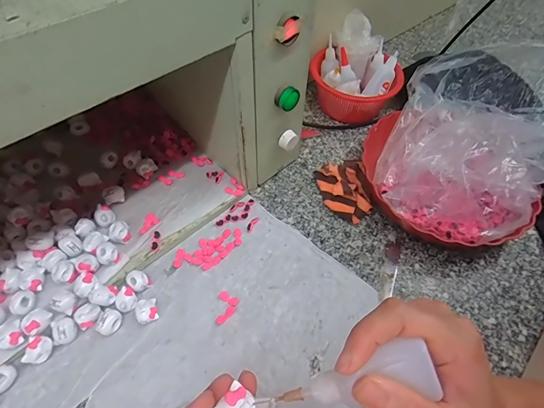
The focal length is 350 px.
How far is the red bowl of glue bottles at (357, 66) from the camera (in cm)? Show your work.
Edges: (382, 38), (319, 106)
Physical size ≈ 15.2 cm
Size in pixels = sqrt((382 - 319)^2 + (106 - 38)^2) = 93 px
Depth = focal length * physical size / size in pixels = 350 * 15.2 / 93 = 57.2 cm
